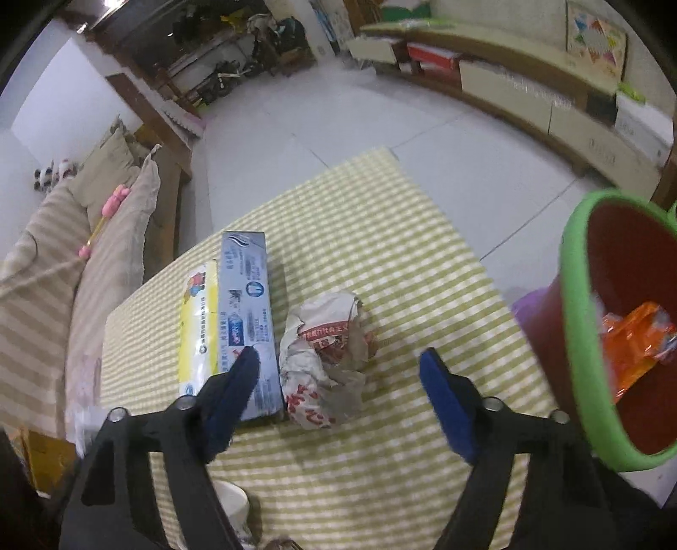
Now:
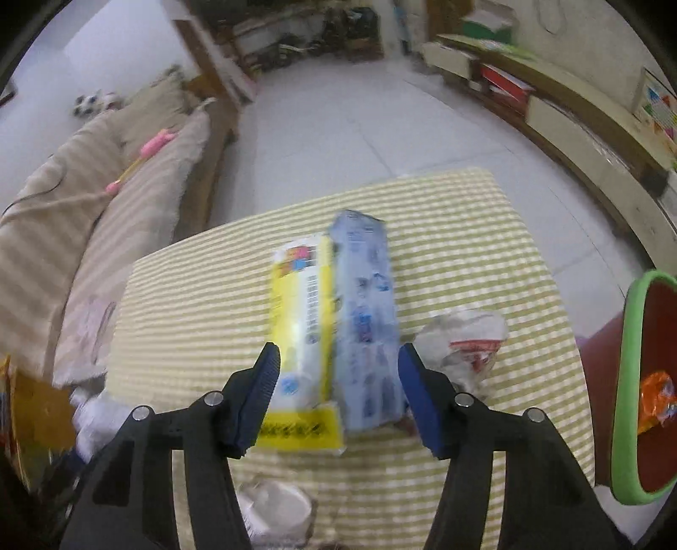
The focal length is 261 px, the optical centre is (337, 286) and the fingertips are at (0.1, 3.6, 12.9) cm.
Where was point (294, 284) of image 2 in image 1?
[192, 307]
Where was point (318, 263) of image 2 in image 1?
[206, 285]
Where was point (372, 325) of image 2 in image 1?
[243, 329]
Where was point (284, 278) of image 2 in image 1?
[186, 304]
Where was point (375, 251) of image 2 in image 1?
[251, 263]
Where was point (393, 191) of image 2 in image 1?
[291, 197]
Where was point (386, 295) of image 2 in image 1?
[261, 300]
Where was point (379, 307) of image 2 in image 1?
[251, 312]
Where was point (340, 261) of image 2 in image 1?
[220, 279]
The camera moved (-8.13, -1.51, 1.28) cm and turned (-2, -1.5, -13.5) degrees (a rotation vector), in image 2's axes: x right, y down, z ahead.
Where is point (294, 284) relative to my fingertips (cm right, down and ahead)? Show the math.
In image 1: (192, 307)
Lens distortion: too large to triangulate
Depth ≈ 16.9 cm
Right of the camera = (x - centre x) · depth / focal length = (294 - 337) · 16.9 / 261 = -2.8 cm
Down from the camera = (y - centre y) · depth / focal length = (284 - 286) · 16.9 / 261 = -0.1 cm
From the fingertips = (right, down, depth) - fingertips = (-2.8, -0.1, 16.9) - (0.1, 3.6, 12.9) = (-2.9, -3.7, 4.0) cm
Is that point where the fingertips would close? no
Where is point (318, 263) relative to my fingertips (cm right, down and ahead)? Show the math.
In image 1: (206, 285)
Lens distortion: too large to triangulate
Depth ≈ 17.1 cm
Right of the camera = (x - centre x) · depth / focal length = (318 - 337) · 17.1 / 261 = -1.2 cm
Down from the camera = (y - centre y) · depth / focal length = (263 - 286) · 17.1 / 261 = -1.5 cm
From the fingertips = (right, down, depth) - fingertips = (-1.2, -1.5, 17.1) - (0.1, 3.6, 12.9) = (-1.3, -5.1, 4.2) cm
Is that point where the fingertips would close? no
